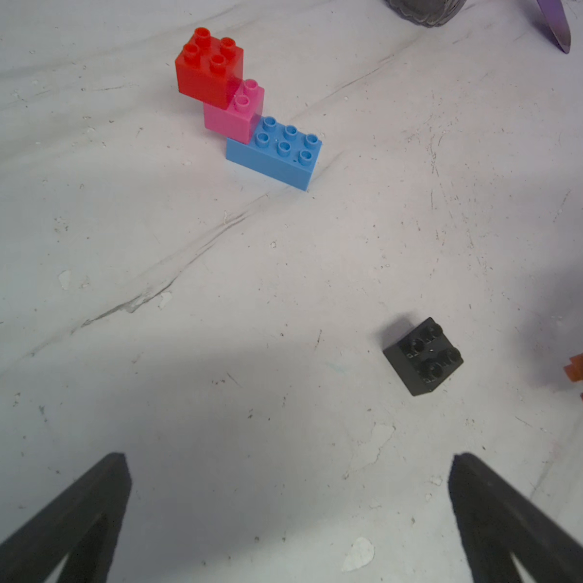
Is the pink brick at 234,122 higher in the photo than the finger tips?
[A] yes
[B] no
[A]
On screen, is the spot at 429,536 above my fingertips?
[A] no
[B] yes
[A]
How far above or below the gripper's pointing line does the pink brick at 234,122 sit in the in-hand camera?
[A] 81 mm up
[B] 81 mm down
[A]
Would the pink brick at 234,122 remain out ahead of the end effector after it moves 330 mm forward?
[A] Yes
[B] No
[B]
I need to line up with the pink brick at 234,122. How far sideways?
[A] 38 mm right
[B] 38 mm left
[B]
